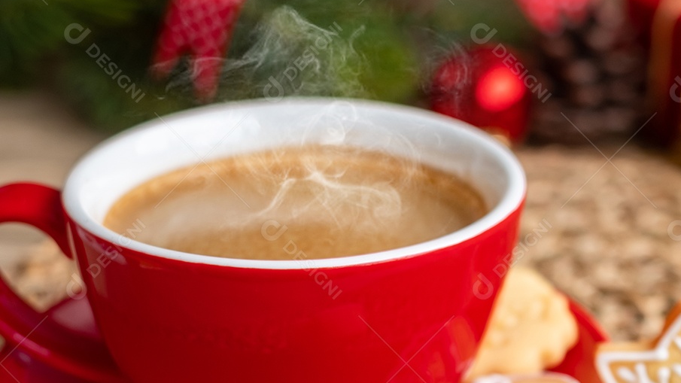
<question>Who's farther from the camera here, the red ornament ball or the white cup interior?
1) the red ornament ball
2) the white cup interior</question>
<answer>1) the red ornament ball</answer>
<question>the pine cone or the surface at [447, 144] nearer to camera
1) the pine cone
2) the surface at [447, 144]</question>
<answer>2) the surface at [447, 144]</answer>
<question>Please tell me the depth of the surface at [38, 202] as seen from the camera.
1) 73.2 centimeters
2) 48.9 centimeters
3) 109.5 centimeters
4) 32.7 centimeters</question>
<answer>4) 32.7 centimeters</answer>
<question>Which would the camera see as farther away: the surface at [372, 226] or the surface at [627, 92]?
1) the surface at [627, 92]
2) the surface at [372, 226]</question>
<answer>1) the surface at [627, 92]</answer>
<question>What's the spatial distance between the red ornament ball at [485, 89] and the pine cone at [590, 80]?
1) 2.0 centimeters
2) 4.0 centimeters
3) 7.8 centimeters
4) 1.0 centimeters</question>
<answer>2) 4.0 centimeters</answer>
